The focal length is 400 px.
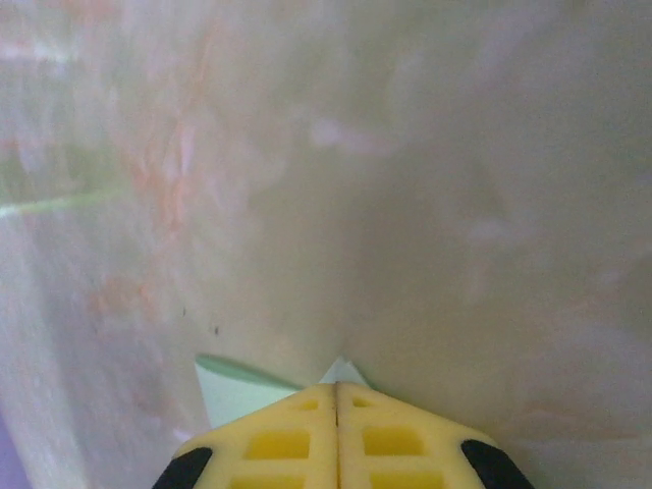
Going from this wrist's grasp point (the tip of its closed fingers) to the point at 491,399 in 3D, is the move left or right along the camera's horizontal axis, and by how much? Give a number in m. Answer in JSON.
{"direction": "right", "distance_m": 0.027}

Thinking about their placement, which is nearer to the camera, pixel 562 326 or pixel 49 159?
pixel 562 326

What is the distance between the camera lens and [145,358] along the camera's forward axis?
0.535 feet

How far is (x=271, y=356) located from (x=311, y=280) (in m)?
0.031

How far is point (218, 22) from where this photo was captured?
0.087 m

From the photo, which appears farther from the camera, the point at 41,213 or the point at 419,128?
the point at 41,213

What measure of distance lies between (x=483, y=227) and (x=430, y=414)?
3.6 cm

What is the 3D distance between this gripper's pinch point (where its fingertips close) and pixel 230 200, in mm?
56

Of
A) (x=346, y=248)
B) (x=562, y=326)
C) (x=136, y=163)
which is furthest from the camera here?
(x=136, y=163)

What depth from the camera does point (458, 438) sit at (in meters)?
0.064

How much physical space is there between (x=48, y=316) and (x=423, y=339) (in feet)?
0.830

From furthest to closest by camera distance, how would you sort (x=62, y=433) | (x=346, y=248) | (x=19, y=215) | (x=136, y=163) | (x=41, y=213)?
1. (x=62, y=433)
2. (x=19, y=215)
3. (x=41, y=213)
4. (x=136, y=163)
5. (x=346, y=248)

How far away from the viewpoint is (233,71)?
3.49 inches

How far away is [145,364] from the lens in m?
0.165

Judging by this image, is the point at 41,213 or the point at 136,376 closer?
the point at 136,376

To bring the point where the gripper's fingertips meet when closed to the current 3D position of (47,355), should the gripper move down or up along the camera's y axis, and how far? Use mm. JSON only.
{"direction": "down", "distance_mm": 38}

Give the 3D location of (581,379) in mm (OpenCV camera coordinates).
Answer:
(39, 21, 61)

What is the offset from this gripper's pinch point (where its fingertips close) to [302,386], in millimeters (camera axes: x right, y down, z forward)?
(-9, 1, 11)

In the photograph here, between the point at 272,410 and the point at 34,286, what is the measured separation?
23.9 cm

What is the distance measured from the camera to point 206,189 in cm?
10.7

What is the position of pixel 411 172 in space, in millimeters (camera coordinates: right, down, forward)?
(14, -13, 69)

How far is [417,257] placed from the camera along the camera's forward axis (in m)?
0.073

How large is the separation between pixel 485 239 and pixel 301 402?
1.88 inches

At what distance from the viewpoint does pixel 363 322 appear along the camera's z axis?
0.085 metres

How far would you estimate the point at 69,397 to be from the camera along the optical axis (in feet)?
0.857

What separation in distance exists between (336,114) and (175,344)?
10.7cm

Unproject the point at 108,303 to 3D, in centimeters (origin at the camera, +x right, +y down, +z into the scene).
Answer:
(-9.7, 2.5, 17.3)
